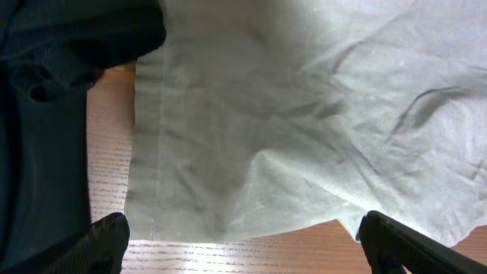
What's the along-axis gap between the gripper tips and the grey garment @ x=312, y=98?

132 mm or so.

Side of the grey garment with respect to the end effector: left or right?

Looks like right.

